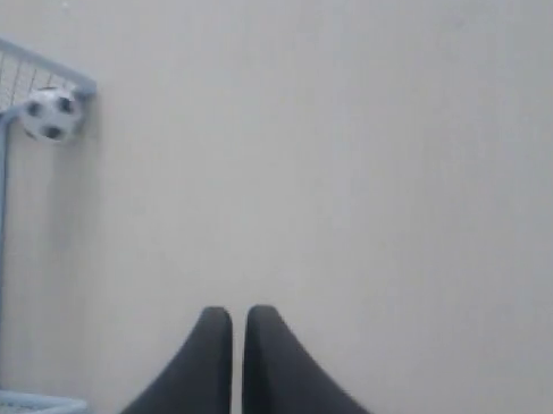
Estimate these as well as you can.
The move that takes the tool tip to the soccer ball located at (51, 115), in its own frame, is 12 cm to the left, 1 cm up and 26 cm forward.
